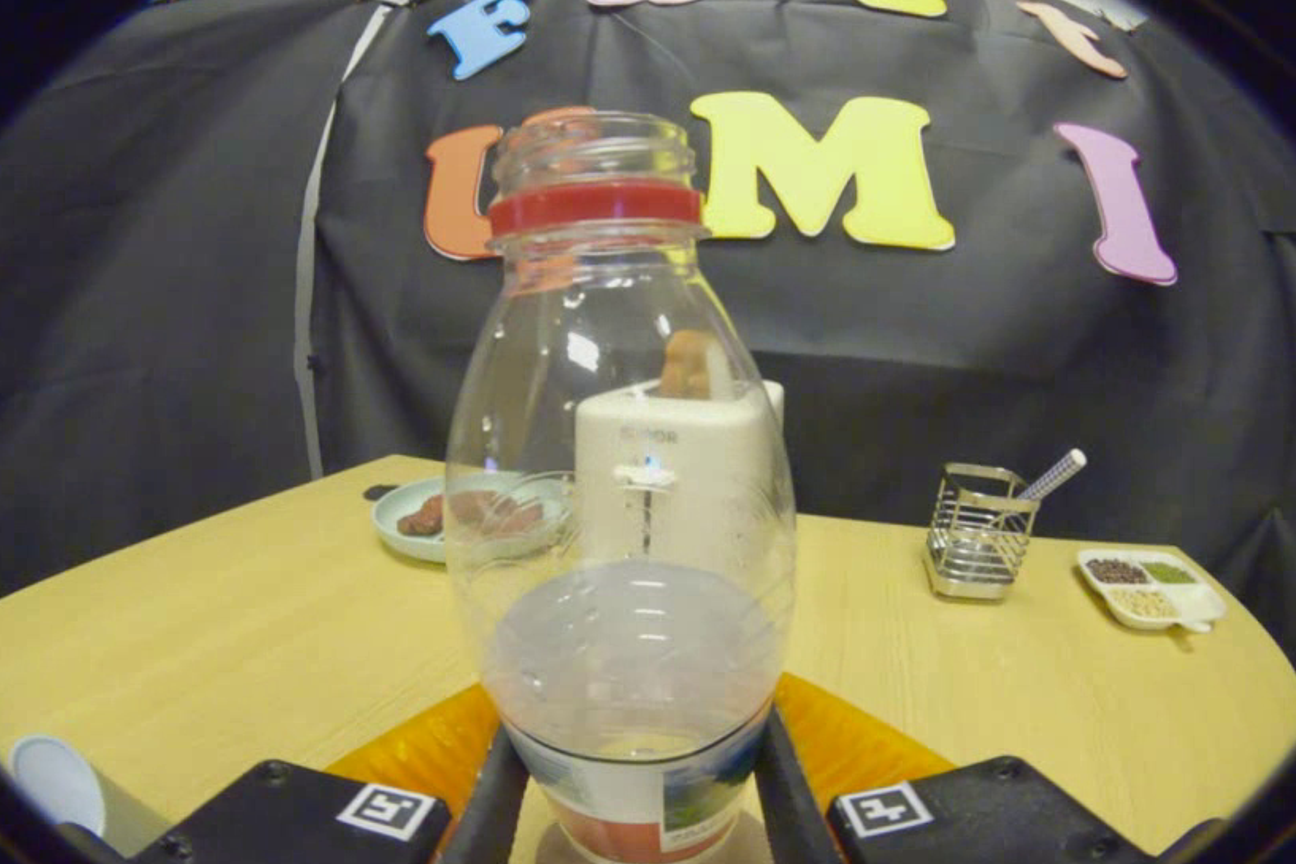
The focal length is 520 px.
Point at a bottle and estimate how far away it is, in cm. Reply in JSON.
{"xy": [619, 482], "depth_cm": 7.9}
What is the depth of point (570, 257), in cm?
7.9
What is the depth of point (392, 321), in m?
0.783
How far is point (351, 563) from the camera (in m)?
0.418
